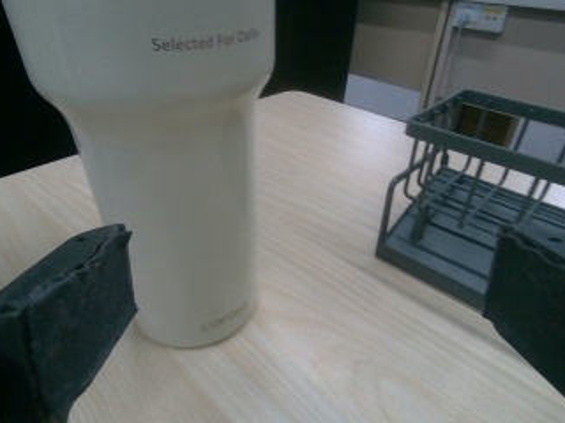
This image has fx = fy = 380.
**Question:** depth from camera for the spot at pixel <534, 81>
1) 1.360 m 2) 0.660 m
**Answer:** 1

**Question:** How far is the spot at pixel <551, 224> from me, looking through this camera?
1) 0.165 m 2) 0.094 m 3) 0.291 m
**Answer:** 3

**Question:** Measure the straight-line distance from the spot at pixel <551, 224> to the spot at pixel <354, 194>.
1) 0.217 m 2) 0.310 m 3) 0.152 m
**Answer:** 3

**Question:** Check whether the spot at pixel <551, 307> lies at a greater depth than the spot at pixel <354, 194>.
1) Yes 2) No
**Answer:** 2

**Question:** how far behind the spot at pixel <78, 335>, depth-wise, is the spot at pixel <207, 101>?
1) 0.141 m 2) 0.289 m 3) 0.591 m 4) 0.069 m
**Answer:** 4

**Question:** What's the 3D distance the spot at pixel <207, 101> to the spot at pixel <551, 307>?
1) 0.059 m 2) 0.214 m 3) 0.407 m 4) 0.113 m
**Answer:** 4

